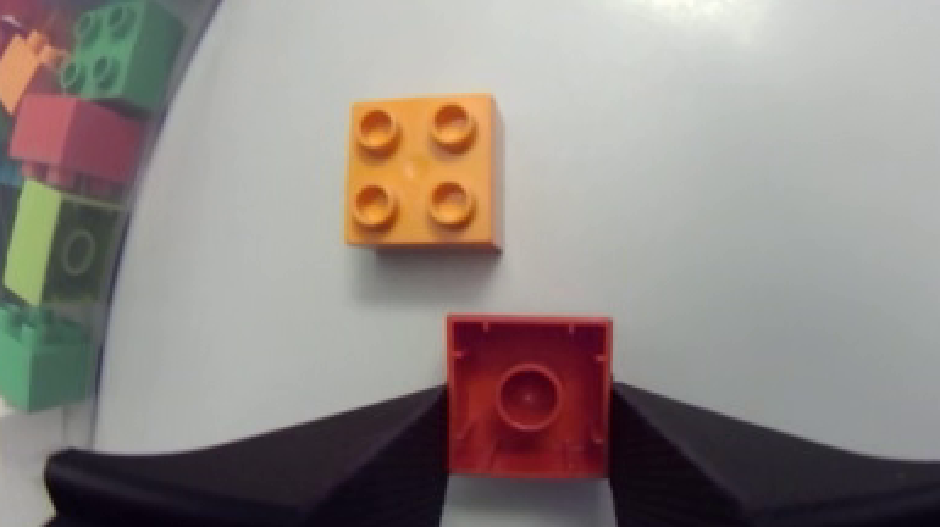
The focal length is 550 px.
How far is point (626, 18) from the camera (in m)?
0.130
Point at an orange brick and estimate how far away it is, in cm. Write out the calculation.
Position in the image: (426, 172)
Edges: (347, 172), (499, 172)
Size in the image = 499 - 347 = 152 px
Physical size: about 3.2 cm
Depth = focal length * physical size / size in the image = 550 * 3.2 / 152 = 11.6 cm
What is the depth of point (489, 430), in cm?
10.7
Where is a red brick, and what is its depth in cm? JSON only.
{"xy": [528, 396], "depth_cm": 10.6}
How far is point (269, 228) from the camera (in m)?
0.133
